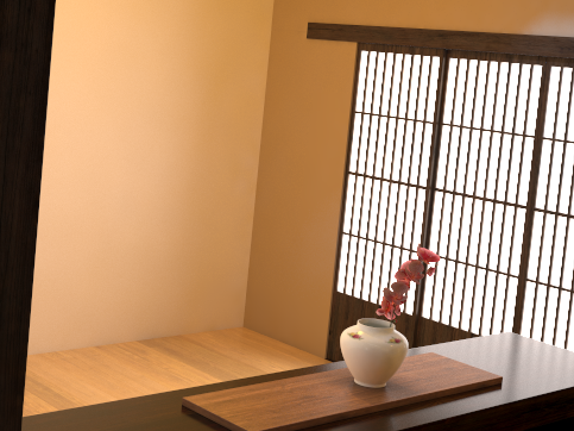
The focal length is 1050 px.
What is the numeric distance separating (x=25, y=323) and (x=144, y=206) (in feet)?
15.0

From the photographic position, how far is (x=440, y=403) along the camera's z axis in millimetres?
2955

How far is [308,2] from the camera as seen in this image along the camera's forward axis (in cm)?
677

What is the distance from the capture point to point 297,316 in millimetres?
6946

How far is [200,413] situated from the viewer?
8.71 ft

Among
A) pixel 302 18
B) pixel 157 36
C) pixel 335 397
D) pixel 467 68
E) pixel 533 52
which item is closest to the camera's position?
pixel 335 397

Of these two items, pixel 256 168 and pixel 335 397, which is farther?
pixel 256 168

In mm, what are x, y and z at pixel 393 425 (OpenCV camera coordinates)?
(268, 527, 2732)

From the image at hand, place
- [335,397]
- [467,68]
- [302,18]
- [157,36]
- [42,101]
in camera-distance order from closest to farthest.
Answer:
[42,101]
[335,397]
[467,68]
[157,36]
[302,18]

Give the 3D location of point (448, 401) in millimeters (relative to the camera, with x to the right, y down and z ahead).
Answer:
(442, 508, 2974)

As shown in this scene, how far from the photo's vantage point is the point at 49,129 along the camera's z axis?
601 cm

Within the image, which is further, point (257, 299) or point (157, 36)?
point (257, 299)

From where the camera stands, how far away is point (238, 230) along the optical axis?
7.16m

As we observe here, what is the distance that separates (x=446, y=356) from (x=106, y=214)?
3.39 metres

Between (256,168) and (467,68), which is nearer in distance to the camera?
(467,68)

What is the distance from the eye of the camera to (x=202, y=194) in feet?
22.6

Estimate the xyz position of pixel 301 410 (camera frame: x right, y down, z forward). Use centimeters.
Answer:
(3, 49, 271)

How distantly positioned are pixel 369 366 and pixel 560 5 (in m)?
3.18

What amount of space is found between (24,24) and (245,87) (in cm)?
511

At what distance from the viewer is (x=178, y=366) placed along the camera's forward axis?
20.6ft

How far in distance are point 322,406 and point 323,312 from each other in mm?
4023

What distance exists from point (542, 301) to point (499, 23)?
8.99 feet

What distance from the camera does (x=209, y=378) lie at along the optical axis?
614cm
